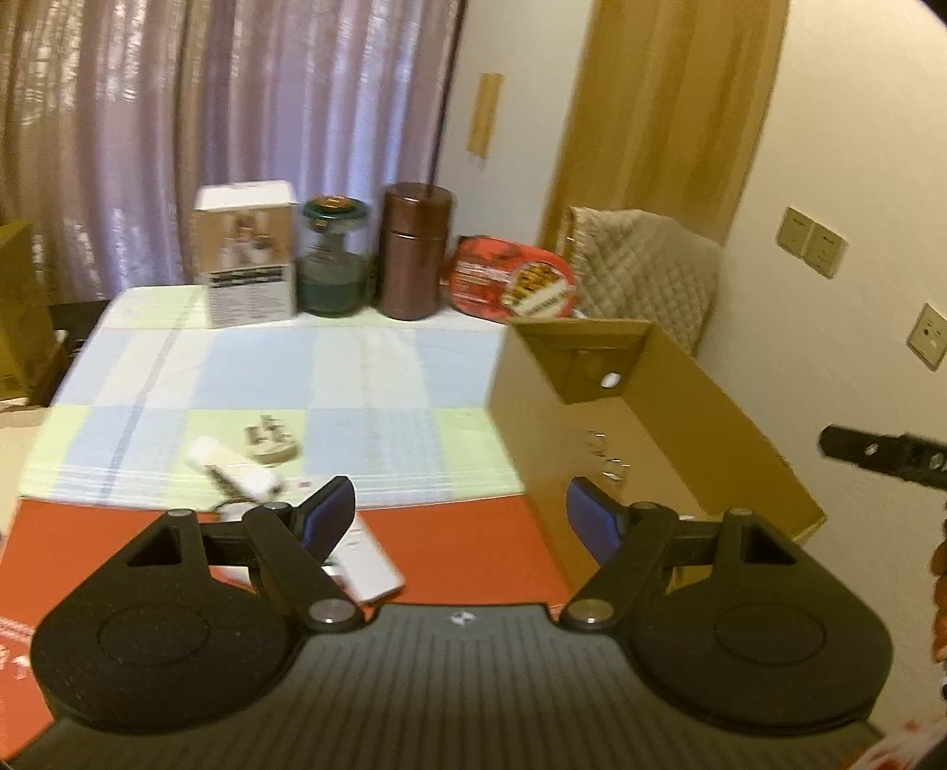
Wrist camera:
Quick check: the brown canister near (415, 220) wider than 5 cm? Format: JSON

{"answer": true}

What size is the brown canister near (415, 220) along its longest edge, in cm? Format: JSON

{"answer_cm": 21.5}

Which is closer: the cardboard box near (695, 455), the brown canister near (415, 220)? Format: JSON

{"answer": "cardboard box"}

